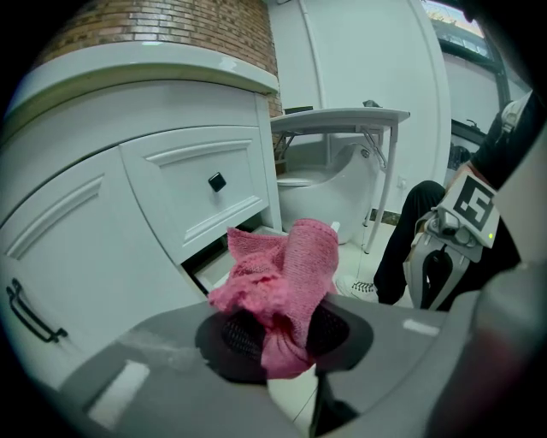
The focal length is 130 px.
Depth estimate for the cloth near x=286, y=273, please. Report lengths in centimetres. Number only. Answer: 7.4
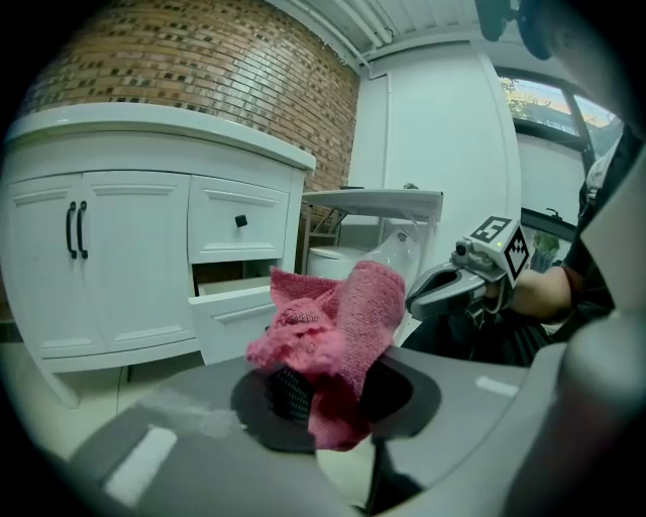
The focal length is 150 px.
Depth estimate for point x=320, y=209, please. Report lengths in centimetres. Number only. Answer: 122.2
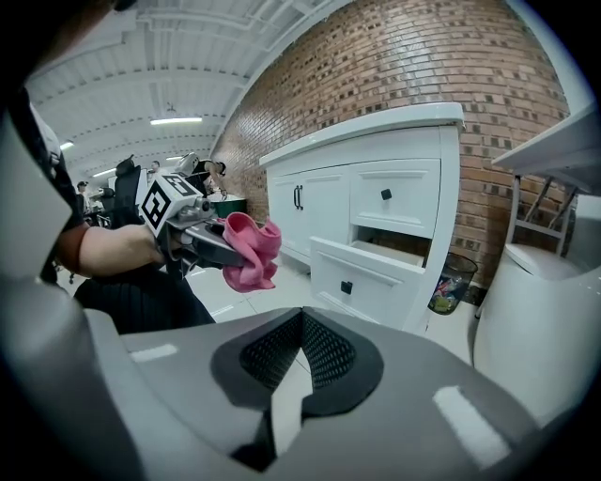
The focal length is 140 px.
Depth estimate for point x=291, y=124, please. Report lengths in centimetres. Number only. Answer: 122.0
